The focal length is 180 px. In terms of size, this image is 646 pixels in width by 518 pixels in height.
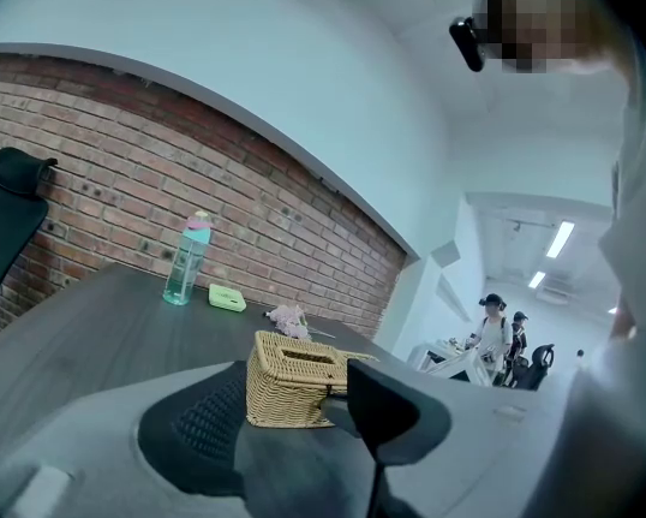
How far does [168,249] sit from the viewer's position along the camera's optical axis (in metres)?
0.541

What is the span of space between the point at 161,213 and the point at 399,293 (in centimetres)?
159.9

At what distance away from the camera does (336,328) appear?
3.055 ft

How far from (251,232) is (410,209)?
1.045 m

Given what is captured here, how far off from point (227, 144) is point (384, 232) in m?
1.088

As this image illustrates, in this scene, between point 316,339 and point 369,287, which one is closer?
point 316,339

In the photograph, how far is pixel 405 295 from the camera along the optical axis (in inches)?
55.40

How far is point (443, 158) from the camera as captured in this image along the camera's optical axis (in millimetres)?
1524

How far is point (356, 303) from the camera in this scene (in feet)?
3.994

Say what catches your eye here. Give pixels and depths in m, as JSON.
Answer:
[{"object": "box", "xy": [287, 382], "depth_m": 0.199}]

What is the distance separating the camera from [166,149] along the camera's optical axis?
0.476 m

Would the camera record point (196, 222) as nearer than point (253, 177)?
Yes

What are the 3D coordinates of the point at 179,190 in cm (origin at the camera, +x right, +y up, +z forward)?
(-52.2, 26.5, 53.6)

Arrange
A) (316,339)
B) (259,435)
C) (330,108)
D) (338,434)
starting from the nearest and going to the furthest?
1. (259,435)
2. (338,434)
3. (316,339)
4. (330,108)

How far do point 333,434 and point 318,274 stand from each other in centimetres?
78.7

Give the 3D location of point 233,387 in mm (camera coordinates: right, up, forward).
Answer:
(-42, -62, 68)

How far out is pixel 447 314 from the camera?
7.753 feet

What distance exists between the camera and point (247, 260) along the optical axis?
2.421 feet
